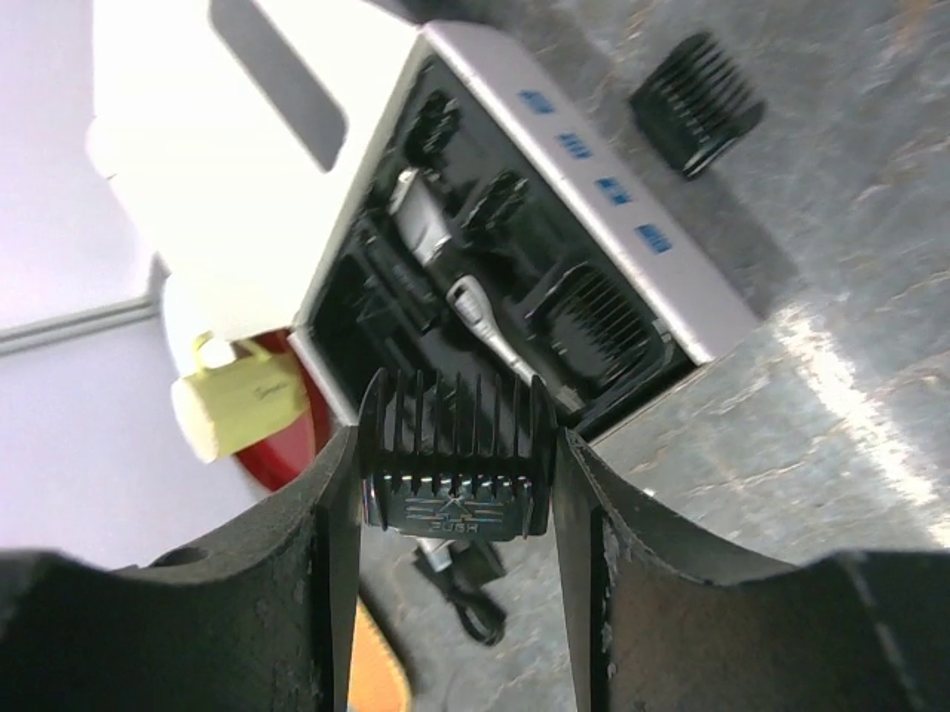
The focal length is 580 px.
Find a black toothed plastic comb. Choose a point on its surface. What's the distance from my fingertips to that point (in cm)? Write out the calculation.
Where the fingertips would meet: pixel (464, 438), depth ≈ 14.9 cm
Black toothed plastic comb: pixel (693, 107), depth ≈ 25.4 cm
Ahead = object depth − fingertip depth = 25.4 − 14.9 = 10.5 cm
Right of the fingertips ≈ 10.0 cm
Down from the fingertips ≈ -13.1 cm
Distance = √(ahead² + right² + down²) = √(10.5² + 10.0² + (-13.1)²) = 19.5 cm
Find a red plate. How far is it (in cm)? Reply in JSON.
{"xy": [278, 459], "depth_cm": 71.2}
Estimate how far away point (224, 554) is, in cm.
7.2
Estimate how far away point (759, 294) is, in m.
0.267
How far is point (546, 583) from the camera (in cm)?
43.9
